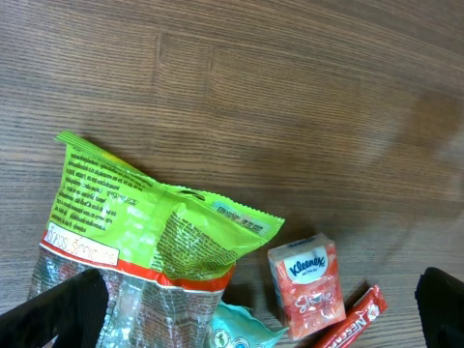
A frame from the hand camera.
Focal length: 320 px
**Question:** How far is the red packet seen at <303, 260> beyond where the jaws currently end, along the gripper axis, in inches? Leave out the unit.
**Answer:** 4.7

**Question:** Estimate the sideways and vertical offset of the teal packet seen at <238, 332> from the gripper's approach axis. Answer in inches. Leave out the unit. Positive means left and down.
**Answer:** (0.7, 5.3)

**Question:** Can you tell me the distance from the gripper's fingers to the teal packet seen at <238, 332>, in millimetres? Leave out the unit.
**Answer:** 161

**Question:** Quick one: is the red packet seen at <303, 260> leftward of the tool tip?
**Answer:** Nope

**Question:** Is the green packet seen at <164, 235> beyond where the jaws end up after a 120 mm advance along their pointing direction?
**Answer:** Nope

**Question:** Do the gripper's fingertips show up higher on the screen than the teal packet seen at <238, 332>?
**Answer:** Yep

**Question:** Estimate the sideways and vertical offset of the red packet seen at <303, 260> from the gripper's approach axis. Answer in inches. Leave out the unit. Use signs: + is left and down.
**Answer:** (-1.2, 3.7)

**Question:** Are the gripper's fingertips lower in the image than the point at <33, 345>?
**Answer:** Nope

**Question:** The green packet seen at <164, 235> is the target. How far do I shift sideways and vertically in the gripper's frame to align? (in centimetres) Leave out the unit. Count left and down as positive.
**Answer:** (5.8, 4.2)

